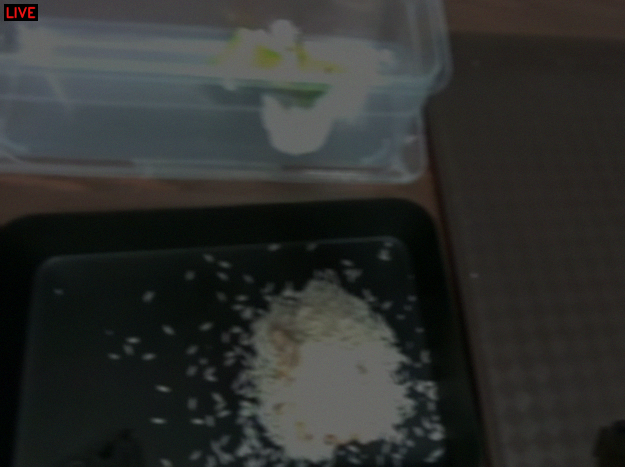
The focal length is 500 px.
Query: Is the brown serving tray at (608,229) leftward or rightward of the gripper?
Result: right
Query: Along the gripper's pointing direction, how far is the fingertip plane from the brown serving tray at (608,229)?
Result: around 11.9 in
